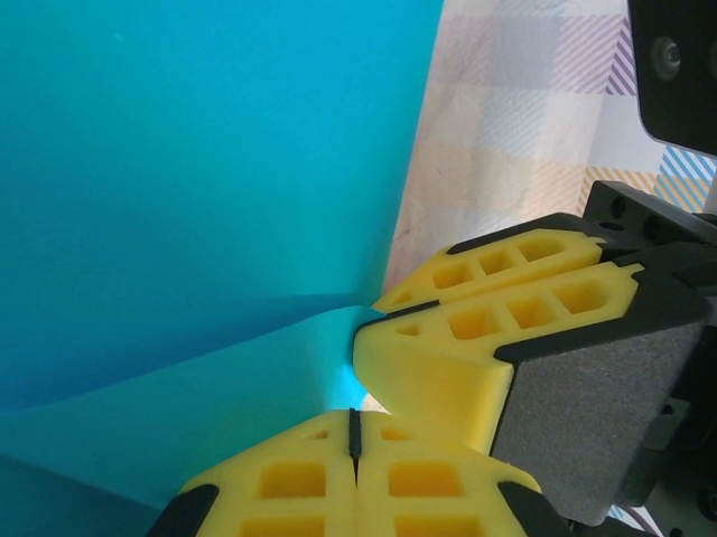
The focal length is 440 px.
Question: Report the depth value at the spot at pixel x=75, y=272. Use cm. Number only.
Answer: 4.9

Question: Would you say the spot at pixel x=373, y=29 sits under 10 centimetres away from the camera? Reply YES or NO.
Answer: YES.

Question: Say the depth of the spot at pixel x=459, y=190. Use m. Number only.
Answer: 0.156

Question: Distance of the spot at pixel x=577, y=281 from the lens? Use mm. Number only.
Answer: 98

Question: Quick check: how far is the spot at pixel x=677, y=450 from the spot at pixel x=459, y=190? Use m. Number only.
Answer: 0.096

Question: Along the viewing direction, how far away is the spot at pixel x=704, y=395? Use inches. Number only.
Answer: 3.8

